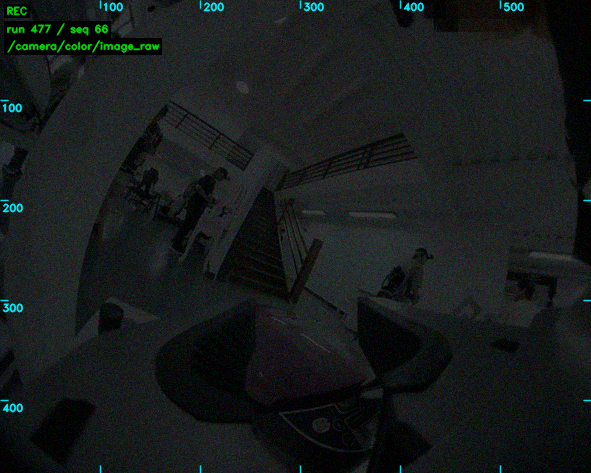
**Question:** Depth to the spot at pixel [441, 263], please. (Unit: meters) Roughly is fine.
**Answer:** In camera coordinates, the spot at pixel [441, 263] has a depth of 2.2 meters.

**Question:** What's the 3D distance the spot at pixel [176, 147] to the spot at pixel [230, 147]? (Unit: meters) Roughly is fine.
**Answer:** The Euclidean distance from the spot at pixel [176, 147] to the spot at pixel [230, 147] measures 2.1 meters.

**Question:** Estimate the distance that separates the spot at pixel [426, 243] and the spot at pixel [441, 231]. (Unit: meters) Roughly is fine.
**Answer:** Straight-line distance, the spot at pixel [426, 243] to the spot at pixel [441, 231]: 0.4 meters.

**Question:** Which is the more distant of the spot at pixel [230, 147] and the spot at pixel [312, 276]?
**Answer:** From the camera's viewpoint, the farther of the spot at pixel [230, 147] and the spot at pixel [312, 276] is the spot at pixel [230, 147].

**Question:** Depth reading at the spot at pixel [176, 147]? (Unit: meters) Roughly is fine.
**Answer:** The depth of the spot at pixel [176, 147] is 4.9 meters.

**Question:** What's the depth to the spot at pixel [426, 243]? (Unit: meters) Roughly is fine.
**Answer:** Seen from the camera, the spot at pixel [426, 243] lies at a depth of 2.6 meters.

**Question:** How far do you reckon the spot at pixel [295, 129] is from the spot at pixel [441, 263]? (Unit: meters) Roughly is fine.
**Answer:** The segment joining the spot at pixel [295, 129] and the spot at pixel [441, 263] has a length of 7.5 meters.

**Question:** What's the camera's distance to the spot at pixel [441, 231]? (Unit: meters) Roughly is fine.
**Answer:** From the look of it, the spot at pixel [441, 231] is 2.4 meters from the camera.

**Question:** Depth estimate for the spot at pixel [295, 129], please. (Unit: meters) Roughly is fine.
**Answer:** The camera sees the spot at pixel [295, 129] at a depth of 6.7 meters.

